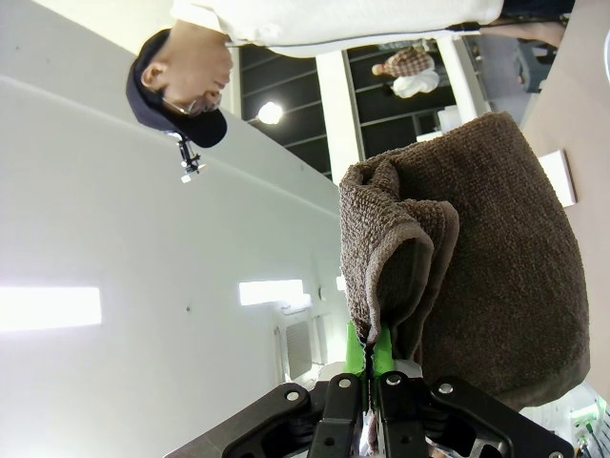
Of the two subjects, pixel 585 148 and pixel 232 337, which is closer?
pixel 585 148

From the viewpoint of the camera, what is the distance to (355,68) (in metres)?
6.281

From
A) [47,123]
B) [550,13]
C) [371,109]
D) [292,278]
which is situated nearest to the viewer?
[550,13]

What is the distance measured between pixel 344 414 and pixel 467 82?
203.2 centimetres

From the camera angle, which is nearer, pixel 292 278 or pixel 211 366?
pixel 211 366

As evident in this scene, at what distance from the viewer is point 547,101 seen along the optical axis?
0.523 metres

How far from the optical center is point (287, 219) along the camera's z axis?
351.2 cm

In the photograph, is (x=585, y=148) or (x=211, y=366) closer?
(x=585, y=148)

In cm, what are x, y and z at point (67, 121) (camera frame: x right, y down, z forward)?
(-118.2, -59.8, 142.2)

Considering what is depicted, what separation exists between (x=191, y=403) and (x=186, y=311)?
572mm

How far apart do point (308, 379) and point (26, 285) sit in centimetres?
277.4

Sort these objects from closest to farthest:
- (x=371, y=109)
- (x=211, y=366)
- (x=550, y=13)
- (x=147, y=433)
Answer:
(x=550, y=13)
(x=147, y=433)
(x=211, y=366)
(x=371, y=109)

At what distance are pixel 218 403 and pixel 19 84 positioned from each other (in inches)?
87.70

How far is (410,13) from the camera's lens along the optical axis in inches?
17.97

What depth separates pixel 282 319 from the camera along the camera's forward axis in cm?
308.9

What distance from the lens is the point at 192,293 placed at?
6.931 feet

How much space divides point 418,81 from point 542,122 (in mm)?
4951

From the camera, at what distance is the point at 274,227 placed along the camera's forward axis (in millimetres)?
3229

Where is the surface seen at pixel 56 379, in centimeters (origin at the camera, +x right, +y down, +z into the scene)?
(-106.2, 61.1, 117.1)

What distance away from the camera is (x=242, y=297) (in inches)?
102.22

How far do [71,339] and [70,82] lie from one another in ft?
4.299

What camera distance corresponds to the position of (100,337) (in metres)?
1.445

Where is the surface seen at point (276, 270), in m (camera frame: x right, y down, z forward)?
(-0.207, 0.282, 3.146)
